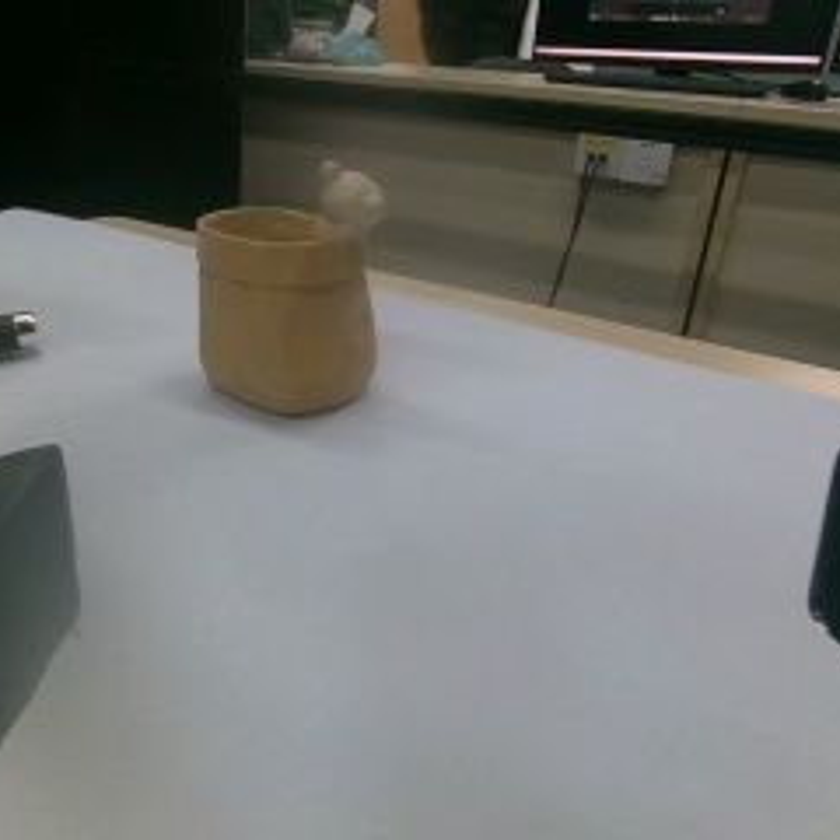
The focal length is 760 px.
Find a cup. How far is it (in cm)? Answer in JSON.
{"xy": [288, 313], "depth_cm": 32.2}
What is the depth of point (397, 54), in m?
2.107
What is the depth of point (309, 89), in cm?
163.5
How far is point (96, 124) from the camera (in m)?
1.186
